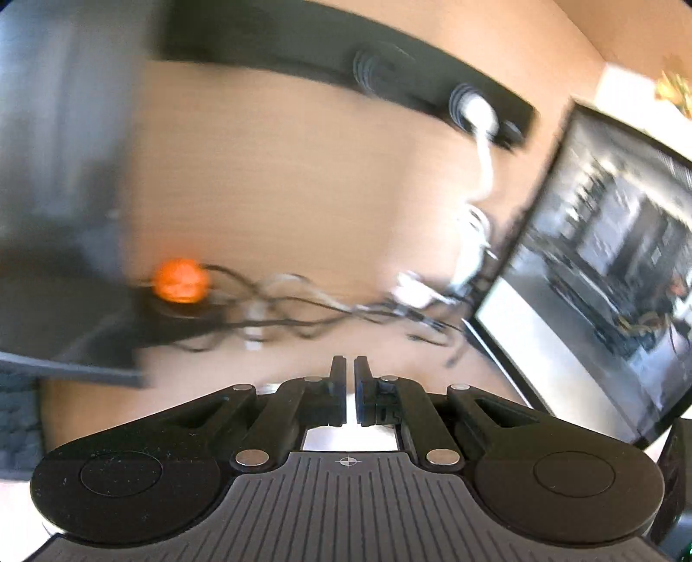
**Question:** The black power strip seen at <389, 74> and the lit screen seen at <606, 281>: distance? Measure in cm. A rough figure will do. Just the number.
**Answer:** 36

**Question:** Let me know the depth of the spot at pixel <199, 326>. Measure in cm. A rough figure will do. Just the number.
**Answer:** 32

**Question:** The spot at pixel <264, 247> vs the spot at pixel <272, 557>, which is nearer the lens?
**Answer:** spot at pixel <272, 557>

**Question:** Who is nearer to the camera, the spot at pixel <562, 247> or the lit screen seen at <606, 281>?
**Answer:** lit screen seen at <606, 281>

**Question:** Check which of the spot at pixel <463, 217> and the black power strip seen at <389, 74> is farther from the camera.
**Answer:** spot at pixel <463, 217>

